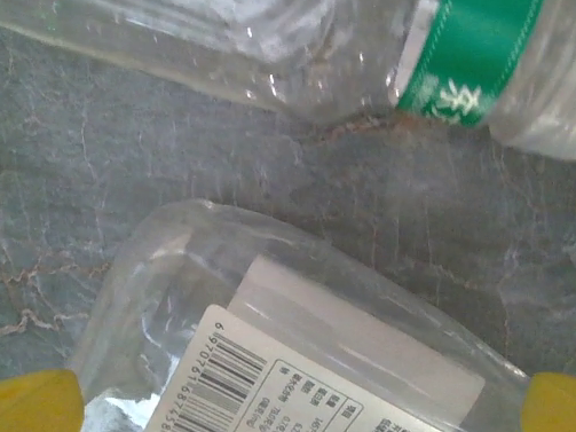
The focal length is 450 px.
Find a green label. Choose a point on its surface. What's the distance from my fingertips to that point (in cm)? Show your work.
Where the fingertips would meet: pixel (304, 392), depth ~ 9.3 cm
Green label: pixel (470, 45), depth ~ 8.7 cm
Forward = object depth - fingertip depth = 8.7 - 9.3 = -0.6 cm
Right of the fingertips ~ 3.2 cm
Down from the fingertips ~ -7.0 cm
Total distance = sqrt(forward**2 + right**2 + down**2) = sqrt((-0.6)**2 + 3.2**2 + (-7.0)**2) = 7.7 cm
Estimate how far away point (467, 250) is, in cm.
14.1
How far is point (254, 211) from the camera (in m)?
0.14
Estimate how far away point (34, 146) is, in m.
0.15
